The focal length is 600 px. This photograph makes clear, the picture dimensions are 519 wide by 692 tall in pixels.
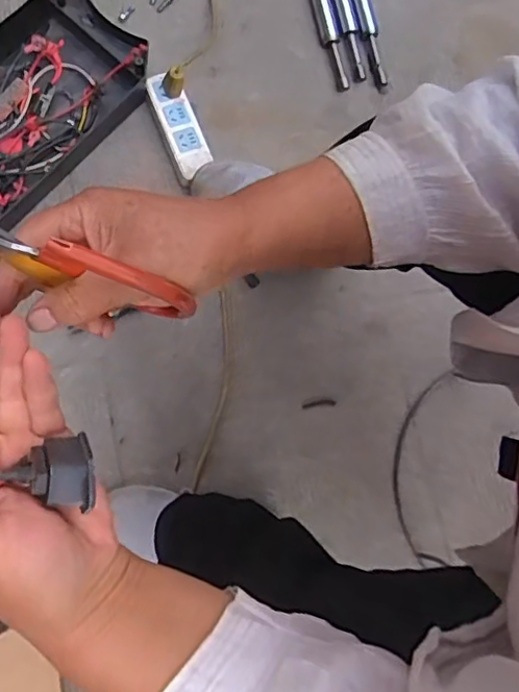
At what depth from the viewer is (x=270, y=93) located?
0.88 metres

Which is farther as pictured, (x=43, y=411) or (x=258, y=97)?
(x=258, y=97)

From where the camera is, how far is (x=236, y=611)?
33.7cm

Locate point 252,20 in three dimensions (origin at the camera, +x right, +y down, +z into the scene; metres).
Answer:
(-0.006, -0.520, 0.885)

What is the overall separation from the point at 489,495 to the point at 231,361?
38.7cm

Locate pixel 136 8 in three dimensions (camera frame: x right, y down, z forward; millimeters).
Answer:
(-189, -528, 839)

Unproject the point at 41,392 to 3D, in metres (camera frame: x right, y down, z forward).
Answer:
(-0.108, 0.022, 0.294)

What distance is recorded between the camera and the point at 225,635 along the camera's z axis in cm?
32.5

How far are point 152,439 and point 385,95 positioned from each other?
62.8cm

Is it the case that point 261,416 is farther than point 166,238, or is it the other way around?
point 261,416

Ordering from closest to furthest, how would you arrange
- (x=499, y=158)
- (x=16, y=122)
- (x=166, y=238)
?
(x=166, y=238) → (x=499, y=158) → (x=16, y=122)

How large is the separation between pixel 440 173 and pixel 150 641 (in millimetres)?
270

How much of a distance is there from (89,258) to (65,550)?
12.9 centimetres

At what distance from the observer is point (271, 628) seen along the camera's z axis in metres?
0.34

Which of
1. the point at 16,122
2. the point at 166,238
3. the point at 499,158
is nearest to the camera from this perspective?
the point at 166,238

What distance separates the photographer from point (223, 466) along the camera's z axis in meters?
0.86

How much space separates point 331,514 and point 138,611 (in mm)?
600

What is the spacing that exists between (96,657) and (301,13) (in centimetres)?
92.5

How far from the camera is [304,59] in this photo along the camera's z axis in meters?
0.91

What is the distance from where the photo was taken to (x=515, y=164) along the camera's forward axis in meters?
0.33

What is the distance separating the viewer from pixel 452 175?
32.4cm

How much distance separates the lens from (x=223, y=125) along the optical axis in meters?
0.88

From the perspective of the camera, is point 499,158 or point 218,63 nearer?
point 499,158
